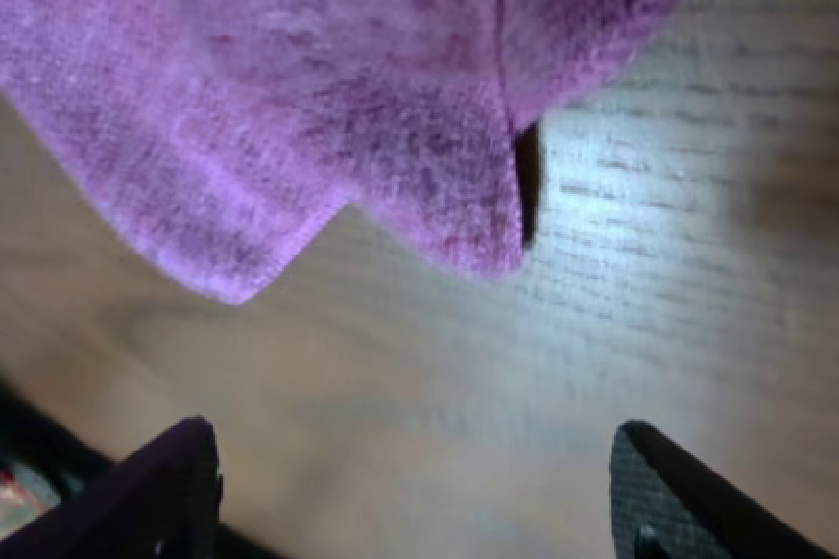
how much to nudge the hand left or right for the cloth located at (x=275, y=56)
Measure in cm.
2.6 centimetres to the left
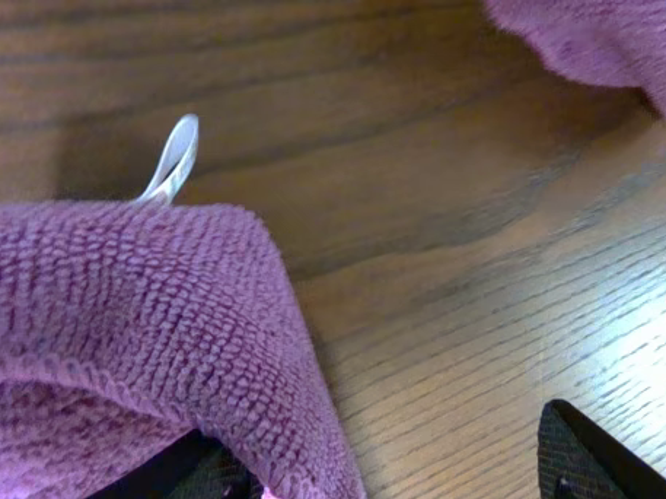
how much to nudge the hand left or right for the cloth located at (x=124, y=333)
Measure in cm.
4.7 centimetres to the left
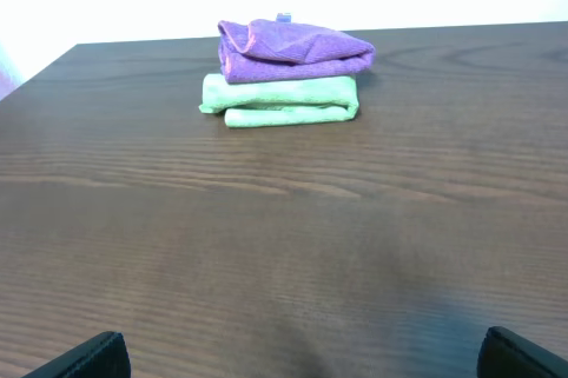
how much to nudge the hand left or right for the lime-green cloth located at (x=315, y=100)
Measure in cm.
1.9 centimetres to the right
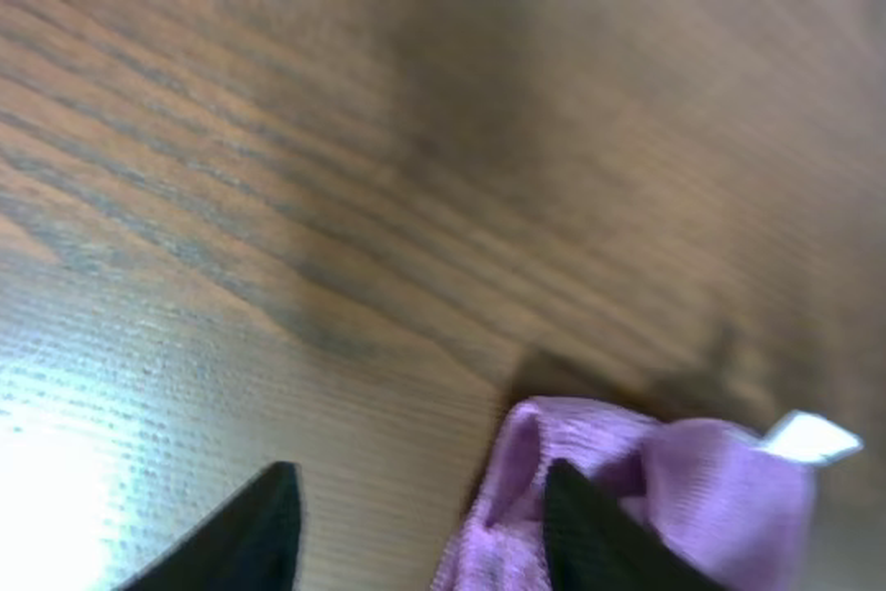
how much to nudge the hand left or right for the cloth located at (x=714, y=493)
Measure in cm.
10.5 centimetres to the right
